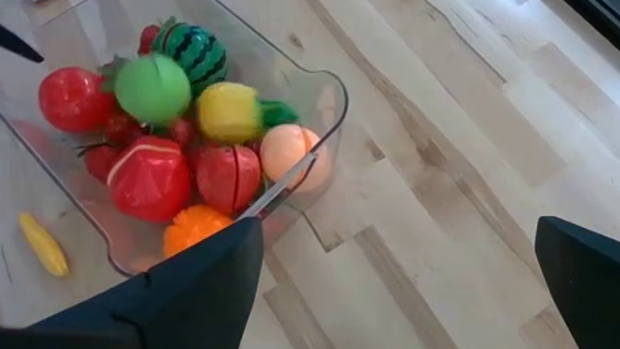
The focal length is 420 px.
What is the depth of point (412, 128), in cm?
38.0
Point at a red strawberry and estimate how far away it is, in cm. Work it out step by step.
Pixel: (100, 156)
Edge pixels: (92, 174), (106, 145)
Span in the image = sqrt((106 - 92)^2 + (174 - 145)^2) = 32 px
Real span ≈ 2.5 cm
Distance from the camera = focal length * real span / span in the image = 420 * 2.5 / 32 = 32.8 cm
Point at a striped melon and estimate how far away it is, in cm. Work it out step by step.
Pixel: (186, 42)
Edge pixels: (164, 23), (218, 81)
Span in the image = sqrt((218 - 164)^2 + (81 - 23)^2) = 79 px
Real span ≈ 6.4 cm
Distance from the camera = focal length * real span / span in the image = 420 * 6.4 / 79 = 34.0 cm
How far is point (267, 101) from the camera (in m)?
0.350
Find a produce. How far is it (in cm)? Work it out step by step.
Pixel: (237, 115)
Edge pixels: (197, 113), (294, 113)
Span in the image = 294 - 197 = 97 px
Real span ≈ 7.5 cm
Distance from the camera = focal length * real span / span in the image = 420 * 7.5 / 97 = 32.5 cm
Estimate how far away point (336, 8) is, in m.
0.438
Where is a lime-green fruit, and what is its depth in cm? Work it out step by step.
Pixel: (151, 87)
Edge pixels: (119, 102), (187, 79)
Span in the image = sqrt((187 - 119)^2 + (102 - 79)^2) = 72 px
Real span ≈ 5.1 cm
Distance from the camera = focal length * real span / span in the image = 420 * 5.1 / 72 = 29.8 cm
